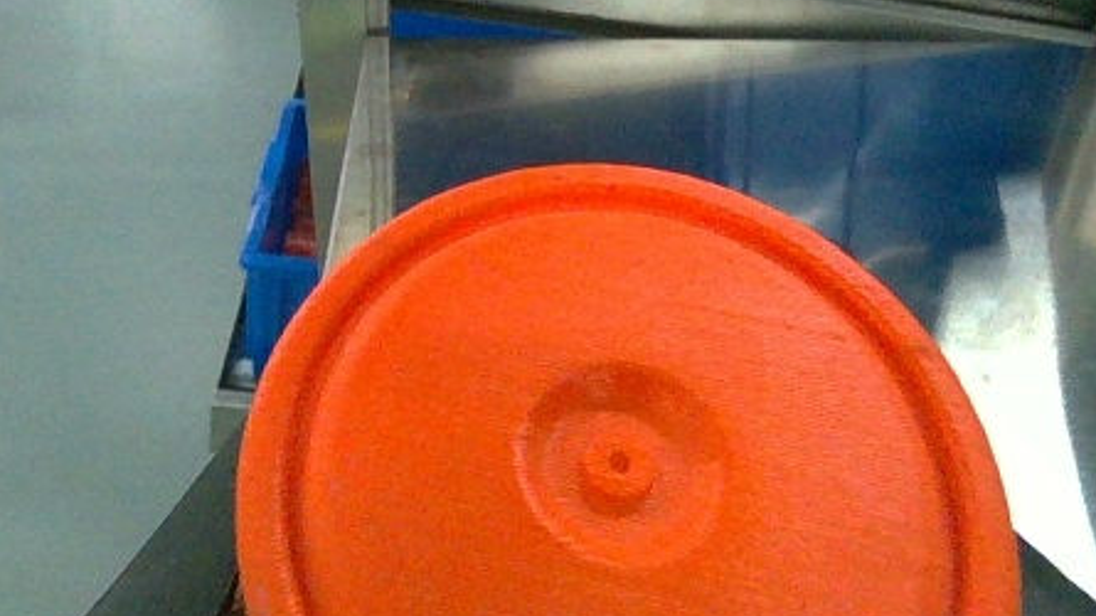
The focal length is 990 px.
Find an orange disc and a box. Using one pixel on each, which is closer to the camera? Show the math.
Orange disc: at (609, 466), depth ≈ 6.5 cm
Box: at (282, 282), depth ≈ 96.8 cm
Comparison: 6.5 < 96.8
Answer: orange disc
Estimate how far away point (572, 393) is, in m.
0.065
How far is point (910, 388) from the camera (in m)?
0.066
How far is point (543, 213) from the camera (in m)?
0.070
